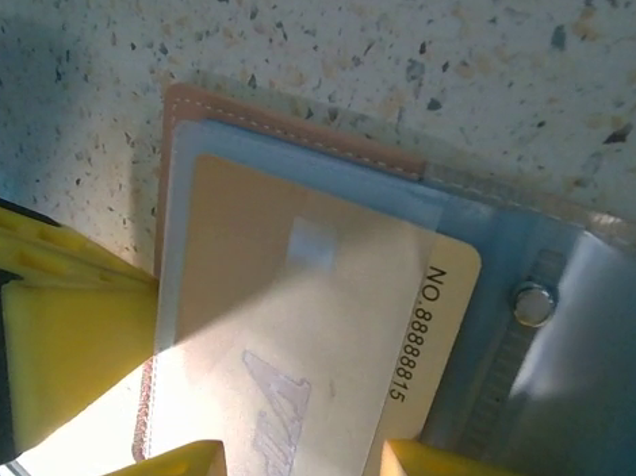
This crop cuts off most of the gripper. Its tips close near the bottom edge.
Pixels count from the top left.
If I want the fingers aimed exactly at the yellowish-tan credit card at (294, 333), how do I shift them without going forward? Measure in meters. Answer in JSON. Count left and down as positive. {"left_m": 0.002, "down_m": -0.017}
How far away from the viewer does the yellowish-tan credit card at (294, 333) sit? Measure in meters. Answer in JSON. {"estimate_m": 0.100}
